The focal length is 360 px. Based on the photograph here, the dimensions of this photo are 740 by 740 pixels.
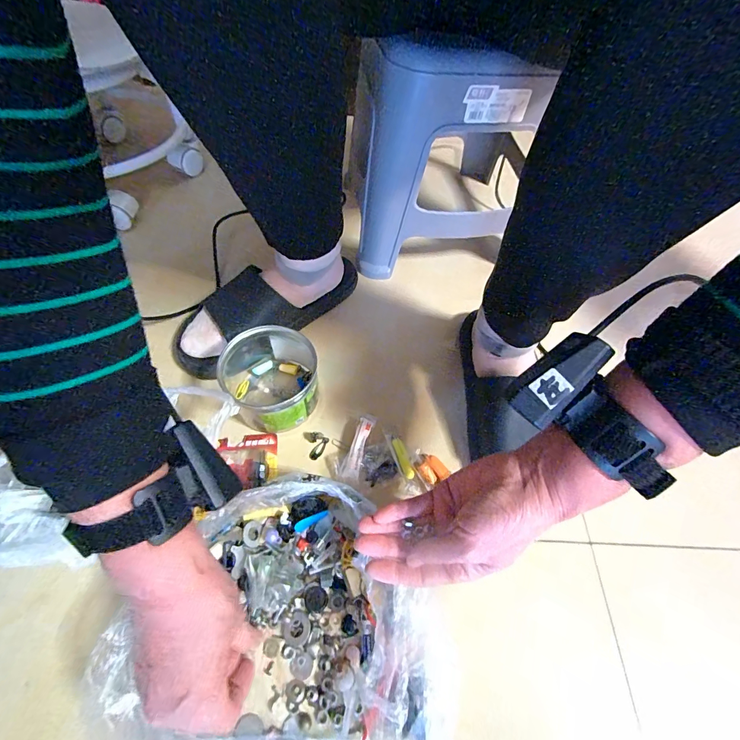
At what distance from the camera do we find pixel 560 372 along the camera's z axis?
0.237 m

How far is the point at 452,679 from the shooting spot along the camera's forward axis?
38.9 centimetres

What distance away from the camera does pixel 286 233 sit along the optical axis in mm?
381

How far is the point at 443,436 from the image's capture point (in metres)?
0.430

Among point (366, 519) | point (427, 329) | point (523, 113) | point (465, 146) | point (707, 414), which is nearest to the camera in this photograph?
point (707, 414)

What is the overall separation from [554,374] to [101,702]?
0.383 meters

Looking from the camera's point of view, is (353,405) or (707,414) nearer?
(707,414)

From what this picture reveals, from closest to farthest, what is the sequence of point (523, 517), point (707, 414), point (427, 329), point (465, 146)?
1. point (707, 414)
2. point (523, 517)
3. point (427, 329)
4. point (465, 146)

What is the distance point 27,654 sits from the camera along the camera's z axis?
318mm

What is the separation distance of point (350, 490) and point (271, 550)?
0.098 metres

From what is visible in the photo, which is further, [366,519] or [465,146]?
[465,146]

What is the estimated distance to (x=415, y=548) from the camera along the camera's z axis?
0.287m

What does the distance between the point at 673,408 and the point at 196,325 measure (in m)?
0.471

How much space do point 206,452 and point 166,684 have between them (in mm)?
143

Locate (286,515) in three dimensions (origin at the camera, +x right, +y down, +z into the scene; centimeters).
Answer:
(-8.1, 14.1, 35.2)

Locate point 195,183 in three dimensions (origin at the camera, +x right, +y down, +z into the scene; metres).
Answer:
(-0.330, -0.353, 0.689)

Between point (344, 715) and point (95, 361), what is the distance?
323mm

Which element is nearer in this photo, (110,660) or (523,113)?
(110,660)

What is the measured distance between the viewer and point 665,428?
21.0cm

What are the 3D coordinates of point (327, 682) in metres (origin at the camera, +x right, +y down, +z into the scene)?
(-0.035, 0.258, 0.301)

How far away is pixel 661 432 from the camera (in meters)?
0.212

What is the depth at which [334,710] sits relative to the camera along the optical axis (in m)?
0.293

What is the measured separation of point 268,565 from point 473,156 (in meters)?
0.742
